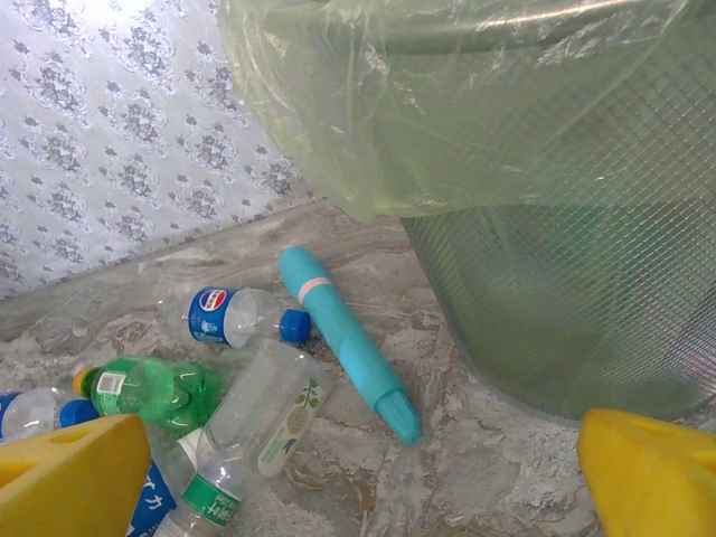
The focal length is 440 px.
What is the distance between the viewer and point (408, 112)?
0.404 feet

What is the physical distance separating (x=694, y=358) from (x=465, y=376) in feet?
0.527

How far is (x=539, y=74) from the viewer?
99mm

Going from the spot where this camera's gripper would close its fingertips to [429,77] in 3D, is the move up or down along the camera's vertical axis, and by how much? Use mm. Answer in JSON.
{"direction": "up", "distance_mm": 85}

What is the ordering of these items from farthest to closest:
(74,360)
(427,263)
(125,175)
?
(125,175) > (74,360) > (427,263)

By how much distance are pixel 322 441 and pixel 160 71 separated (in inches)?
16.46

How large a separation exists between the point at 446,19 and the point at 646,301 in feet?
0.451

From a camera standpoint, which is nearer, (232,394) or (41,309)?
(232,394)

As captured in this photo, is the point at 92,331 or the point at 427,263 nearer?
the point at 427,263

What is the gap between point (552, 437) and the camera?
296 millimetres

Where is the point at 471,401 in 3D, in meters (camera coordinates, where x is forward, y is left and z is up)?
(0.332, -0.085, -0.101)

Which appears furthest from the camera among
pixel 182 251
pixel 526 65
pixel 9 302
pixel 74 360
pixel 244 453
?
pixel 9 302

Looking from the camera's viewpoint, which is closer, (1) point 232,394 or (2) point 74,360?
(1) point 232,394

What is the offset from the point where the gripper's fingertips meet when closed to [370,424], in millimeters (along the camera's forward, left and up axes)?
(253, -8, -88)

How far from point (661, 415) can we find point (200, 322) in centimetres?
37.4

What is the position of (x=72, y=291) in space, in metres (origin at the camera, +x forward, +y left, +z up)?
(0.633, 0.420, -0.033)

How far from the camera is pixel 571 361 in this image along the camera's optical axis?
22.9cm

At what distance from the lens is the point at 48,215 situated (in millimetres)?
601

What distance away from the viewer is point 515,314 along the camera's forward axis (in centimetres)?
21.2

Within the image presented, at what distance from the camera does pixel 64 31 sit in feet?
1.442

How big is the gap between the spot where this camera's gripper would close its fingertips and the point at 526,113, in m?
0.085

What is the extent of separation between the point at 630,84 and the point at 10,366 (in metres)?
0.714

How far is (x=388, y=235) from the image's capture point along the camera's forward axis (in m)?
0.484

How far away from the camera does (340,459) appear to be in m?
0.336

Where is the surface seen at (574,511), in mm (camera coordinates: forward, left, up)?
(265, -132, -149)

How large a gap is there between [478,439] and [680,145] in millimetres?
255

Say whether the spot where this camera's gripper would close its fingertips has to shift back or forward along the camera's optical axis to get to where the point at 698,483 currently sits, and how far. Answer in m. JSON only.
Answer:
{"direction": "back", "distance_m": 0.031}
